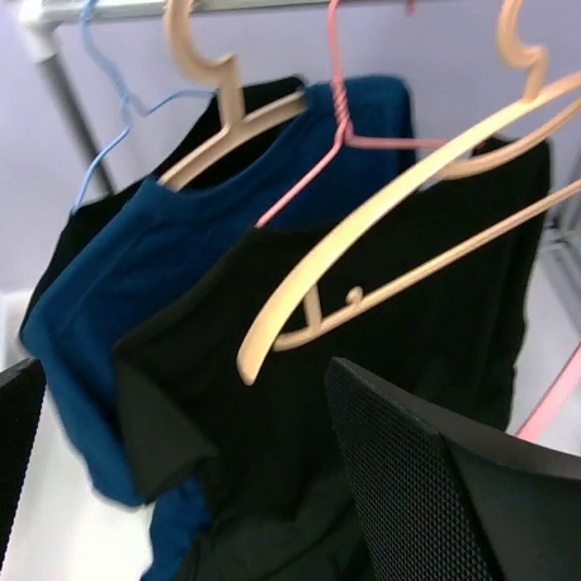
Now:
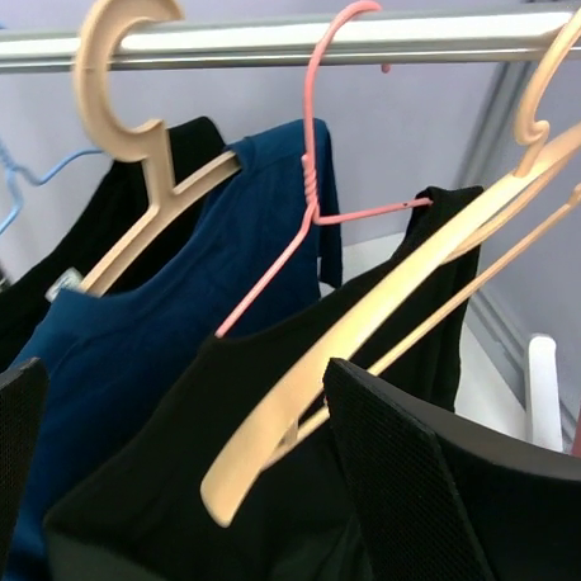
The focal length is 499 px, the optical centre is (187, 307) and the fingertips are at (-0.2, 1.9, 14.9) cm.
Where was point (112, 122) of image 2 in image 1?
[191, 55]
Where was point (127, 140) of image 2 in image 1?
[205, 71]
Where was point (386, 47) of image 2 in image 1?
out of view
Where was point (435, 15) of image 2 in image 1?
out of view
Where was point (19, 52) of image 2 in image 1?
[134, 3]
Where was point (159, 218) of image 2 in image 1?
[229, 138]
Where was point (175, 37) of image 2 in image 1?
out of view
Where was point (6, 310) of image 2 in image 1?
[111, 207]
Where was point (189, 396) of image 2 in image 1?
[231, 270]
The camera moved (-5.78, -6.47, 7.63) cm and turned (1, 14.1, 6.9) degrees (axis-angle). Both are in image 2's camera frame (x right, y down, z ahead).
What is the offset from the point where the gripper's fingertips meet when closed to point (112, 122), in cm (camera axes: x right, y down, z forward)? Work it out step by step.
In image 1: (191, 55)
Lens distortion: small
Without the rotation = (191, 55) rotated by (-1, -14.1, -6.9) degrees = (36, 66)
Shift in x = 36 - 112 = -76 px
Pixels from centre = 36 - 187 = -151 px
Depth = (focal length * move right - pixels from centre * move ahead) / shift = (499 * (-5.78) - (-151) * 7.63) / (-76) = (-2884.22 - (-1152.13)) / (-76) = -1732.09 / (-76) = 22.8 cm
Right of the camera = (x - centre x) * depth / focal length = (112 - 187) * 22.8 / 499 = -3.4 cm
Down from the camera = (y - centre y) * depth / focal length = (122 - 307) * 22.8 / 499 = -8.5 cm
From the fingertips = (right, down, depth) - fingertips = (-3.4, -8.5, 22.8) - (-0.2, 1.9, 14.9) = (-3.2, -10.4, 7.9) cm
Between the fingers? no
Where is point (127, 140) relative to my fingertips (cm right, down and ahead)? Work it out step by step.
In image 1: (205, 71)
Lens distortion: small
Without the rotation = (205, 71) rotated by (-1, -14.1, -6.9) degrees = (52, 82)
Shift in x = 52 - 127 = -75 px
Pixels from centre = 52 - 187 = -135 px
Depth = (focal length * move right - pixels from centre * move ahead) / shift = (499 * (-5.78) - (-135) * 7.63) / (-75) = (-2884.22 - (-1030.05)) / (-75) = -1854.17 / (-75) = 24.7 cm
Right of the camera = (x - centre x) * depth / focal length = (127 - 187) * 24.7 / 499 = -3.0 cm
Down from the camera = (y - centre y) * depth / focal length = (140 - 307) * 24.7 / 499 = -8.3 cm
From the fingertips = (right, down, depth) - fingertips = (-3.0, -8.3, 24.7) - (-0.2, 1.9, 14.9) = (-2.8, -10.2, 9.8) cm
Between the fingers? no
